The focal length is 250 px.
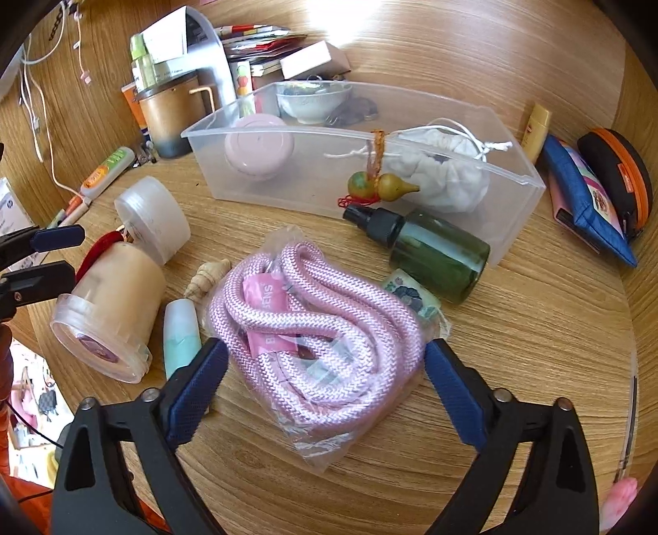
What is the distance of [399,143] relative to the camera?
0.121 meters

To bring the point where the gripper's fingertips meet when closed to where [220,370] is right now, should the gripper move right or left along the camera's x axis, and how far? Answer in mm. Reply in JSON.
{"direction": "left", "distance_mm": 46}

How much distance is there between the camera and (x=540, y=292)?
146 millimetres

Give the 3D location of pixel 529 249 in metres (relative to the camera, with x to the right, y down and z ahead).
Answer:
(0.184, -0.022, 0.173)

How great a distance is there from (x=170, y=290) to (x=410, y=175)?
179 millimetres

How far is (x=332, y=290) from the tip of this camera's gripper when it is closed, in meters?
0.028

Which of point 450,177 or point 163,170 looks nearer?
point 450,177

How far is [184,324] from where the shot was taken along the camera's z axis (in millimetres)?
129

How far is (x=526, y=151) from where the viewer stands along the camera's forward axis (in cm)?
23.8

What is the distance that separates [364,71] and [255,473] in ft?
1.490

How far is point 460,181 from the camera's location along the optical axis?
0.125 metres

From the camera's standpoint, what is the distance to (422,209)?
15.4 cm

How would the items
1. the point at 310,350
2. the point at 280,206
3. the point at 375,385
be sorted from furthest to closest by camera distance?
the point at 280,206, the point at 310,350, the point at 375,385

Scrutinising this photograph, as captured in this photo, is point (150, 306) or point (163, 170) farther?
point (163, 170)

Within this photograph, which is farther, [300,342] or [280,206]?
[280,206]

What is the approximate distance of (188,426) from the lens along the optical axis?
6.4 centimetres

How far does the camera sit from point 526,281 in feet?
0.503

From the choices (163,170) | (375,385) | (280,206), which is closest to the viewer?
(375,385)

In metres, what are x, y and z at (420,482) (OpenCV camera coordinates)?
(0.048, 0.103, 0.088)

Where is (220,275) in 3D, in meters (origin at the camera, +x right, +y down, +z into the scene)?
(-0.069, 0.001, 0.159)

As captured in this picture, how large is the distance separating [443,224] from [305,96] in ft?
0.789

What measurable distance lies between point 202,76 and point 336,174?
0.294m

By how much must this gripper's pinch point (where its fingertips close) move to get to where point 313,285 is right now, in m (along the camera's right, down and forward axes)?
(-0.007, -0.030, 0.004)

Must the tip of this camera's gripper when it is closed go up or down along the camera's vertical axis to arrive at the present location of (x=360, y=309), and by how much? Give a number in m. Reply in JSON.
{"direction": "up", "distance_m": 0.019}

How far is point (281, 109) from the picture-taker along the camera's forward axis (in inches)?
11.02

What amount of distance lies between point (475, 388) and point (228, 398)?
11.8 cm

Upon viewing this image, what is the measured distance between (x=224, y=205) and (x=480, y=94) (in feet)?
1.206
